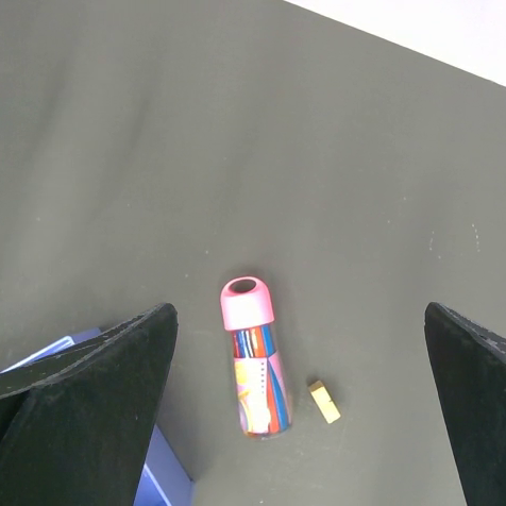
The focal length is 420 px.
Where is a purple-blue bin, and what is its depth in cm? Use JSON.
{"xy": [165, 485], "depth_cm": 31.0}
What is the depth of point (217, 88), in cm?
38.6
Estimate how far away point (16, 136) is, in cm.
35.9
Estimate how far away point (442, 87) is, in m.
0.419
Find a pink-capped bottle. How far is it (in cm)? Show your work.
Location: (245, 296)
Opposite edges: (242, 278), (268, 436)
Span in the image = √((268 − 242)² + (436 − 278)²) = 160 px
Actual span ≈ 13.3 cm
Distance from the camera = focal length × actual span / span in the image = 420 × 13.3 / 160 = 34.9 cm
